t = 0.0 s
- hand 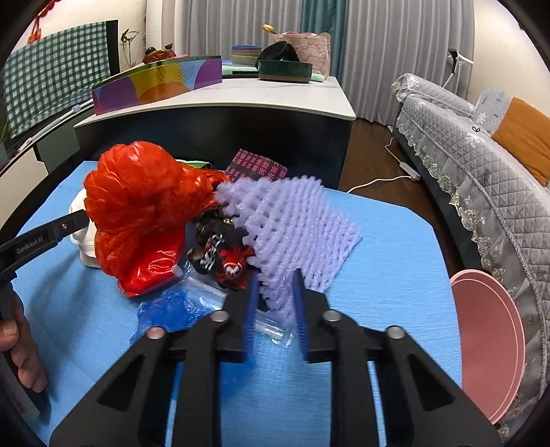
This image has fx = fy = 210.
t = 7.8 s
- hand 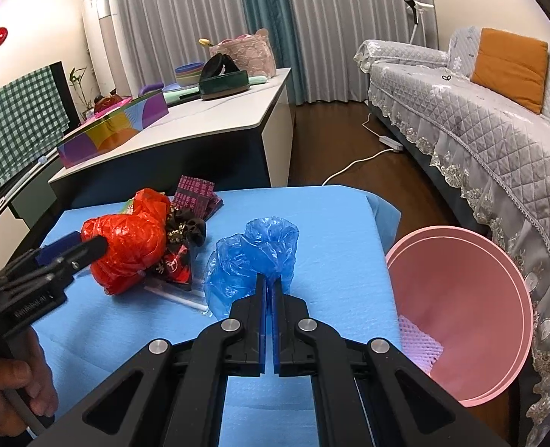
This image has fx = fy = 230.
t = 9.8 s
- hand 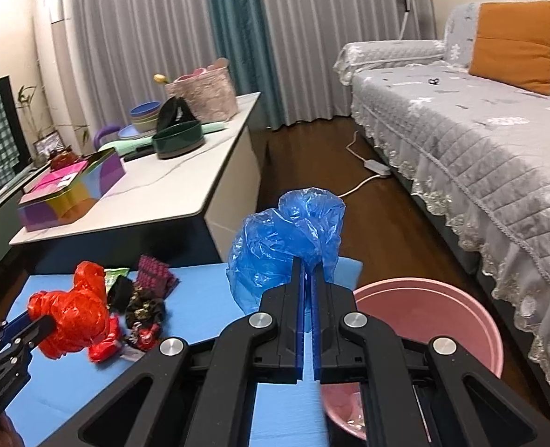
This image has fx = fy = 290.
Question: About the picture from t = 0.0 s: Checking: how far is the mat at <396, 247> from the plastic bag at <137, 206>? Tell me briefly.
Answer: About 23.6 centimetres, straight-line.

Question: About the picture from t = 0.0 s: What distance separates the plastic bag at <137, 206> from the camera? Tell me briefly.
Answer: About 11.4 centimetres from the camera.

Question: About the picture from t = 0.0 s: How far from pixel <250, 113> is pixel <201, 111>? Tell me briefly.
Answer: Close to 6.9 centimetres.

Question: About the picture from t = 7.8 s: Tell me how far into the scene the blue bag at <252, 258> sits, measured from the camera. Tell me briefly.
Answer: It's 13.5 centimetres away.

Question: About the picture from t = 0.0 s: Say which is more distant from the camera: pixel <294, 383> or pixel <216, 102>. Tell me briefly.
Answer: It would be pixel <216, 102>.

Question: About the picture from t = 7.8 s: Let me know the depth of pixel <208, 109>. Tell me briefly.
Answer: It's 42.7 centimetres away.

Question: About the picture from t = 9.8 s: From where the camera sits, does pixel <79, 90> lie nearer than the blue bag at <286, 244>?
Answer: no

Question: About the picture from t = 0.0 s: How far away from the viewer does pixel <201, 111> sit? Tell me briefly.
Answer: Looks like 23.4 centimetres.

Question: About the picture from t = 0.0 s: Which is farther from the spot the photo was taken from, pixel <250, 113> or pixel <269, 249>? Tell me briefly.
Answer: Farther: pixel <250, 113>

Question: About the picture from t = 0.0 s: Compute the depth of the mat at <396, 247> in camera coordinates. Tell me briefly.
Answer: About 20.0 centimetres.

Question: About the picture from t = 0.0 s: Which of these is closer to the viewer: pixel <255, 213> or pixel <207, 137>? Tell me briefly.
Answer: Pixel <255, 213> is in front.

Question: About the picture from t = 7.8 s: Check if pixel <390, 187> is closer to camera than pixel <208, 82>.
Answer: no

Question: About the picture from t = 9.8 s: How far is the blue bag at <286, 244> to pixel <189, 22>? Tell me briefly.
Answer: Somewhere around 228.6 centimetres.

